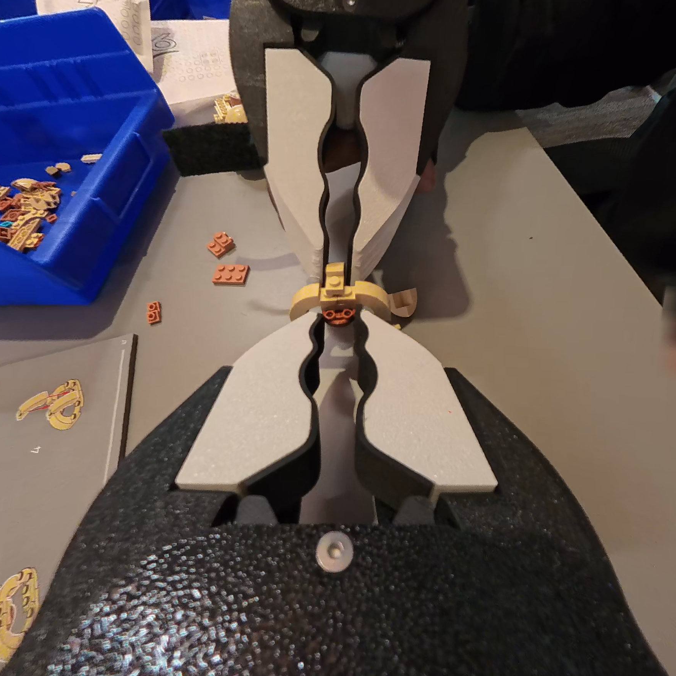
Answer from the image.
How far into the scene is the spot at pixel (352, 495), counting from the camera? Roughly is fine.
15 cm from the camera.
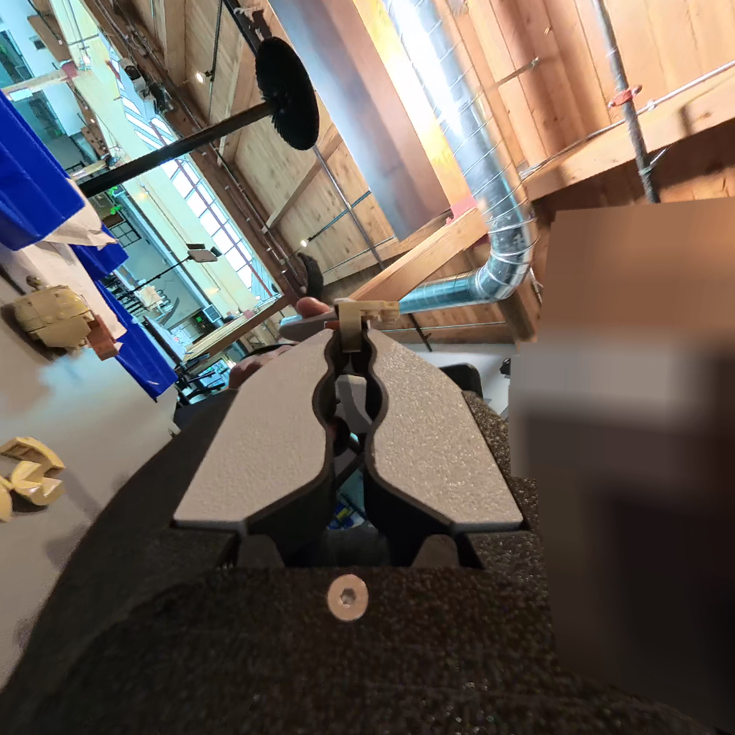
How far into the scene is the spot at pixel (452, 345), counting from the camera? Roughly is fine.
396 cm from the camera.
